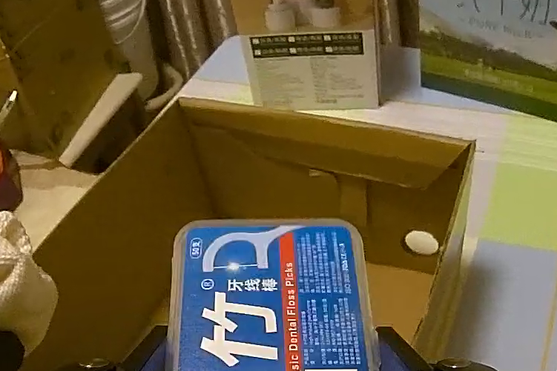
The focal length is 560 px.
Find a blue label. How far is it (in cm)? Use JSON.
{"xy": [272, 357], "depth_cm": 12.2}
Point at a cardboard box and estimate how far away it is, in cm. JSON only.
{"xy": [556, 6], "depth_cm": 42.4}
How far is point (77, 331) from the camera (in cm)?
34.2
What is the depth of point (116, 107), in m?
1.31
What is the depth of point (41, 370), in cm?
31.4
